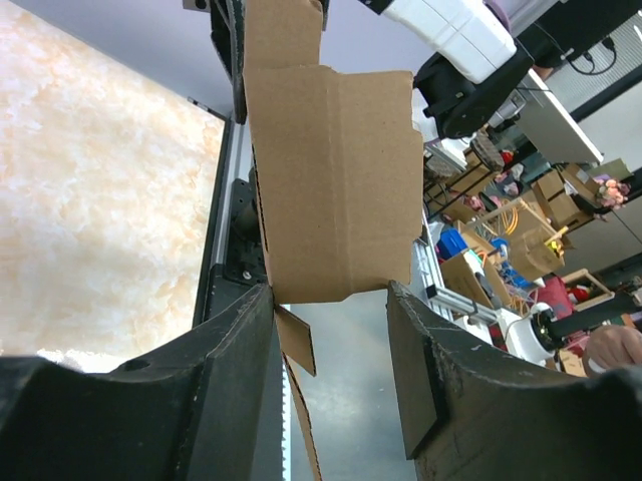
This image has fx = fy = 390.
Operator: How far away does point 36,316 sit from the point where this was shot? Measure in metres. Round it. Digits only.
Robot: 0.39
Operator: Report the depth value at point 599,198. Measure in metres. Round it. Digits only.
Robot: 3.61
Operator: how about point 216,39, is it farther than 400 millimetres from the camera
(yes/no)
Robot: no
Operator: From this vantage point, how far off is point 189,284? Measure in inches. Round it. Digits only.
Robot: 21
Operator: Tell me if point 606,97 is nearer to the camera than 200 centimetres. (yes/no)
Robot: no
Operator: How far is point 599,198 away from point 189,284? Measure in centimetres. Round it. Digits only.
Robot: 415
